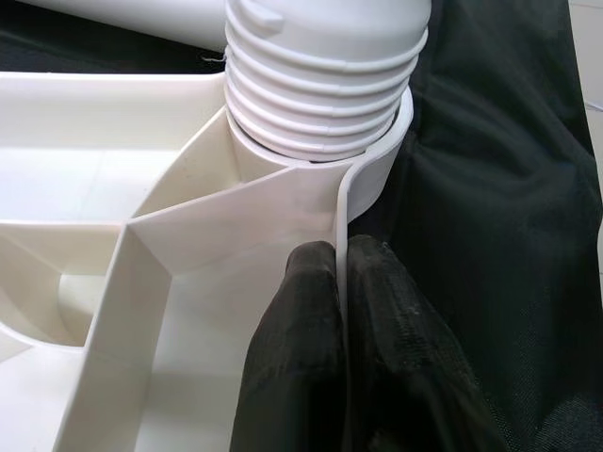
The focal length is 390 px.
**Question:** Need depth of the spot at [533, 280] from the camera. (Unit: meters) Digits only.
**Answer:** 0.121

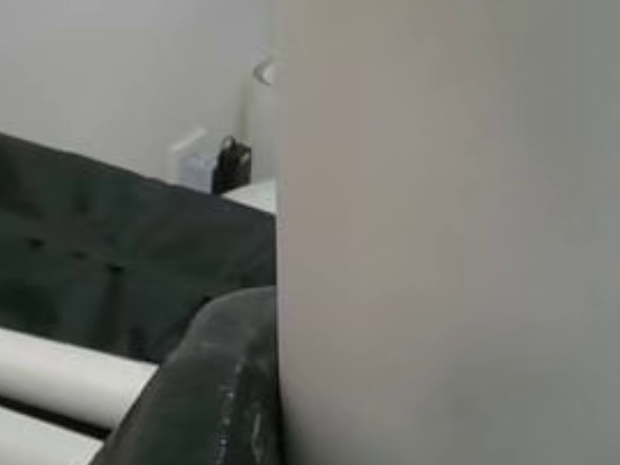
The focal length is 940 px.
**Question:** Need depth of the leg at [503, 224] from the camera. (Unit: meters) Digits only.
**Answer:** 0.059

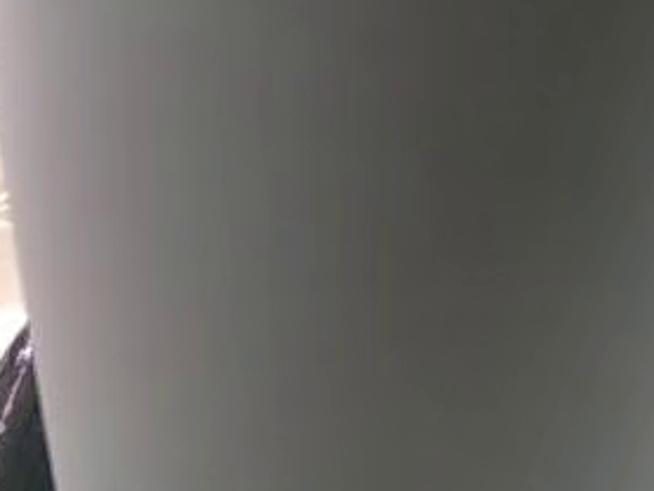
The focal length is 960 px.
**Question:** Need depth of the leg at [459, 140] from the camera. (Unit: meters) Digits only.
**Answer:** 0.043

